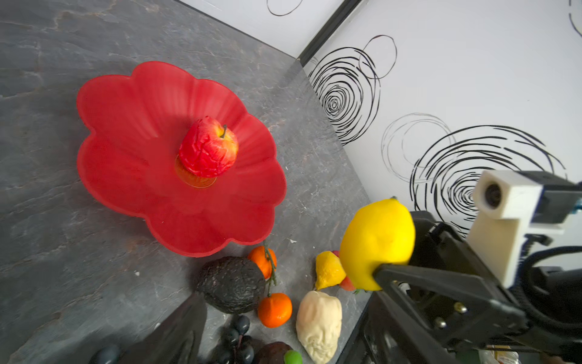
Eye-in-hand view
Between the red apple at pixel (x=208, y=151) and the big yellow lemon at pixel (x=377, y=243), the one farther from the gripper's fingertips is the red apple.
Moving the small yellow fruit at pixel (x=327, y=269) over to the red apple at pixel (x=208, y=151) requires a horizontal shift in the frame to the left.
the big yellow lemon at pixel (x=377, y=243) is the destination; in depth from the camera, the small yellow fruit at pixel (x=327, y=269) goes closer
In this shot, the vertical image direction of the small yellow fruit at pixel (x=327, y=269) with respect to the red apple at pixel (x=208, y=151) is down.
